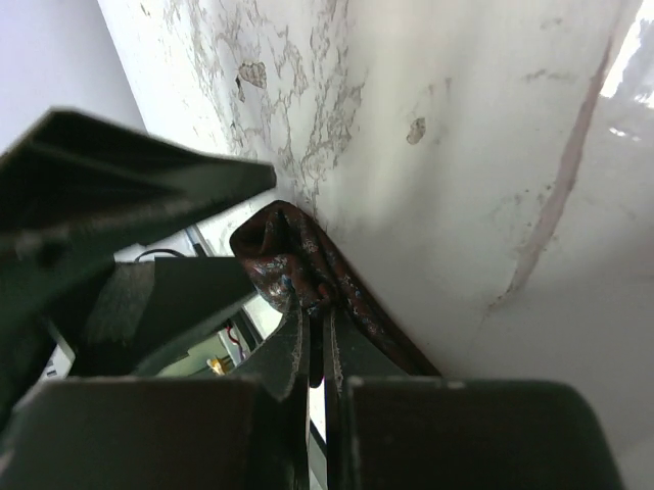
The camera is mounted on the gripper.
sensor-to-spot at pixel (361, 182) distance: 4 inches
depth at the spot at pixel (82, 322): 6 inches
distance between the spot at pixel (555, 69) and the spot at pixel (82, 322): 7 inches
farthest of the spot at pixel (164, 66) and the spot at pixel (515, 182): the spot at pixel (164, 66)
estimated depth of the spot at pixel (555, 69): 2 inches
